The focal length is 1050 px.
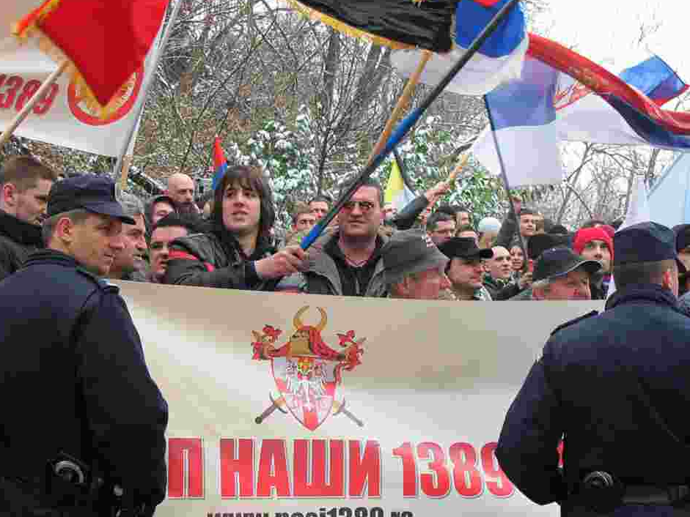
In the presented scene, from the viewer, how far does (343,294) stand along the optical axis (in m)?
5.41

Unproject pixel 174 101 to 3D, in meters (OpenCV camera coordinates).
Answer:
(-2.23, -2.06, 13.74)

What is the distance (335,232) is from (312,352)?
41.8 inches

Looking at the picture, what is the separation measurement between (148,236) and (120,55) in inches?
69.1

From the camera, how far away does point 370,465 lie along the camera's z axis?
4660 millimetres

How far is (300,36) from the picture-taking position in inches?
684

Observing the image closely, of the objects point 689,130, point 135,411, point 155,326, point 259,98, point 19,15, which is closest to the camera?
point 135,411

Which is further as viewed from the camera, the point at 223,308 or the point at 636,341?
the point at 223,308

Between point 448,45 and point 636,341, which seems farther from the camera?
point 448,45

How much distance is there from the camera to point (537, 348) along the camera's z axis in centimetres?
512

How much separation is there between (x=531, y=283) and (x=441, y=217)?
1.93 metres

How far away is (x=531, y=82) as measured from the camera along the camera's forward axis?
811 centimetres

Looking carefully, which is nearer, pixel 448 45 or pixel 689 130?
pixel 448 45

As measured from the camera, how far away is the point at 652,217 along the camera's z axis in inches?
334

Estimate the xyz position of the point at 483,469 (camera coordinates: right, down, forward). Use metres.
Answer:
(0.63, 0.97, 4.82)

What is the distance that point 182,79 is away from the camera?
1501 cm

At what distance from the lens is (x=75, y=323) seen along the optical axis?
3531mm

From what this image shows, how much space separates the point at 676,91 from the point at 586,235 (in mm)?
2897

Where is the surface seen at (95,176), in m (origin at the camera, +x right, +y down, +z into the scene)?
(-0.93, -0.31, 3.93)

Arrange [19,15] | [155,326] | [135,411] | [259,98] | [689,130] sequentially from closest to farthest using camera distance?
[135,411]
[155,326]
[19,15]
[689,130]
[259,98]

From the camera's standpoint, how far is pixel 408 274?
533 centimetres

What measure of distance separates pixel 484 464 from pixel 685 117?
4338 millimetres

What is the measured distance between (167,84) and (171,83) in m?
1.00
